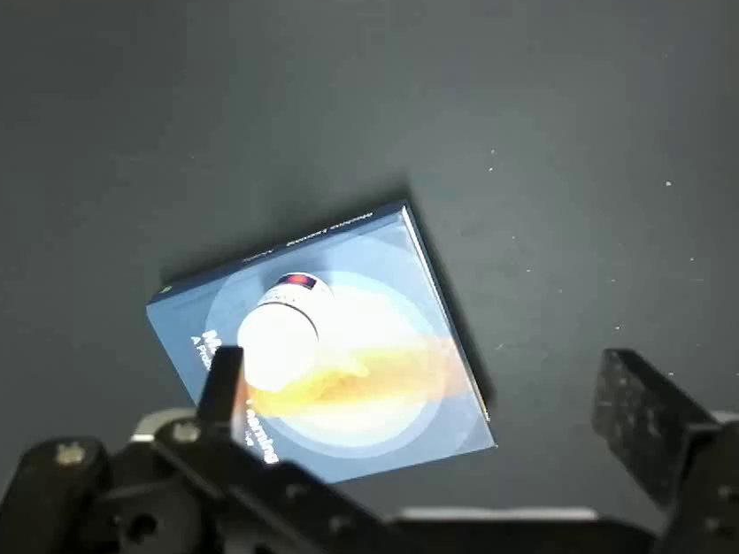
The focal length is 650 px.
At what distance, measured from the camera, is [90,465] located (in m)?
0.099

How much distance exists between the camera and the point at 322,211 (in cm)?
52.7

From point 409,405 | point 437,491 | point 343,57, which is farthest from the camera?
point 437,491

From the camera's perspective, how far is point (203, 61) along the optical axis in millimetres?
500

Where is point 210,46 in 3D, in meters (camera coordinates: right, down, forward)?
(-0.123, -0.177, 0.494)

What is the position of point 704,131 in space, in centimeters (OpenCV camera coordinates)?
(22.5, -9.8, 46.9)

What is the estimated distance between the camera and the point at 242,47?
49.2cm

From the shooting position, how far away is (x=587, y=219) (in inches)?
19.67

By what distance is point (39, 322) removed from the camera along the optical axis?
2.003 ft

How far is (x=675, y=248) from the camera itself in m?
0.499

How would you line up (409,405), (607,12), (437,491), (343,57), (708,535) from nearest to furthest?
(708,535)
(607,12)
(343,57)
(409,405)
(437,491)

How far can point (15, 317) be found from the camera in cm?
61.3

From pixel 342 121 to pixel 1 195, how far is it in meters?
0.326

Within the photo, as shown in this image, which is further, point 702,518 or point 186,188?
point 186,188

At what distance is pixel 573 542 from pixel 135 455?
0.236 feet

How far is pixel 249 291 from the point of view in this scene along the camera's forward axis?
516mm

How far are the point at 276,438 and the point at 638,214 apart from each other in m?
0.340

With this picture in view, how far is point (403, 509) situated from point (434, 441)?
122mm

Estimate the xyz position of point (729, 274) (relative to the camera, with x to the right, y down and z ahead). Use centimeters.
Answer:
(25.8, -0.1, 50.0)

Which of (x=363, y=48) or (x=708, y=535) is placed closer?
(x=708, y=535)

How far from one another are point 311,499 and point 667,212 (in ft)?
1.522

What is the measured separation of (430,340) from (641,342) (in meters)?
0.164
